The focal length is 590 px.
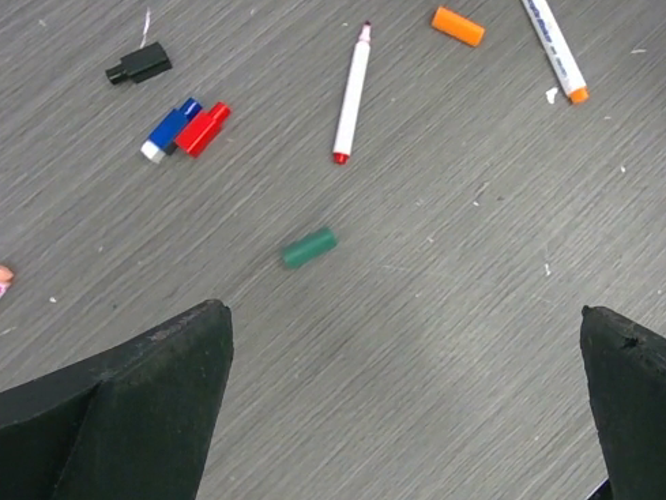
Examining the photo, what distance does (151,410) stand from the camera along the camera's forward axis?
110mm

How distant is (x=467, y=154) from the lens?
13.43 inches

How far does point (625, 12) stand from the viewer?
1.130ft

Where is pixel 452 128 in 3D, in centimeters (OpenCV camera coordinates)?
(7.2, -7.2, 34.2)

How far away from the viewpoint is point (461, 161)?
0.341 meters

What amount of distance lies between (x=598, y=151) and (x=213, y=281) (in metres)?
0.240

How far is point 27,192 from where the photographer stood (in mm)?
346

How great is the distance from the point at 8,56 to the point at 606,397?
0.358m

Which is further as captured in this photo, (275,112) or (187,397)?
(275,112)

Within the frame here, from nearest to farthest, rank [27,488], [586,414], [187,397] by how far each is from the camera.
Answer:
[27,488] → [187,397] → [586,414]

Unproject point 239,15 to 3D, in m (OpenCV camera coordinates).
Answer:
(-0.053, -0.136, 0.350)

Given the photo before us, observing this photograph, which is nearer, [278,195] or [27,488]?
[27,488]

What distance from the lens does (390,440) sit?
33.2cm

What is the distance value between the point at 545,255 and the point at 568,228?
0.022 metres

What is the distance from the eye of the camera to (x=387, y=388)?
0.334 meters

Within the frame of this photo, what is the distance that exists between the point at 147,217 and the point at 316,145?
0.102 m

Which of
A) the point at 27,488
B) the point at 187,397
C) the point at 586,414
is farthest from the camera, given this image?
the point at 586,414

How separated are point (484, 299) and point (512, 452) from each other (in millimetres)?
90

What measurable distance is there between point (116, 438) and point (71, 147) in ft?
0.937

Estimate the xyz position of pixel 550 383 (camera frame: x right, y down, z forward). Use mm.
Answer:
(128, 78, 332)

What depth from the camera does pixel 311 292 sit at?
339mm

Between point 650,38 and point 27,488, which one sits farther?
point 650,38

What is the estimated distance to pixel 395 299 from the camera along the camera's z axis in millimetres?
337
